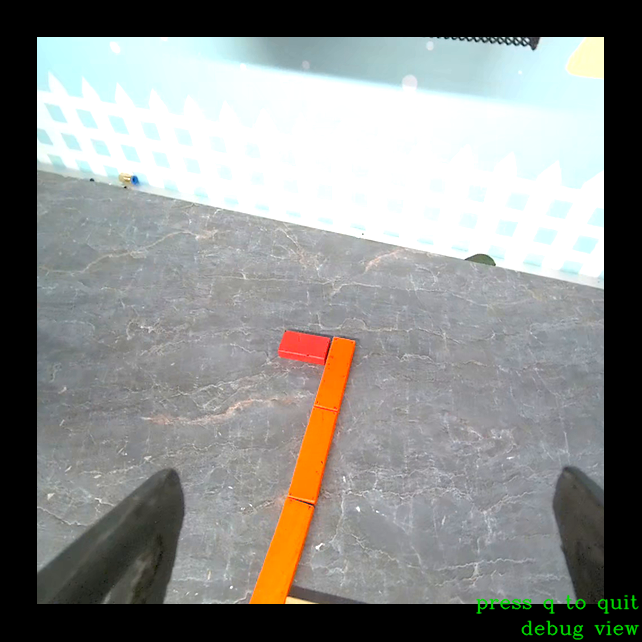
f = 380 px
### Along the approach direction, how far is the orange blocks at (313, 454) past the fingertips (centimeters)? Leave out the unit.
22.3

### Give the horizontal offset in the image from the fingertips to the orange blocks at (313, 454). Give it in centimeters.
left: 6.3

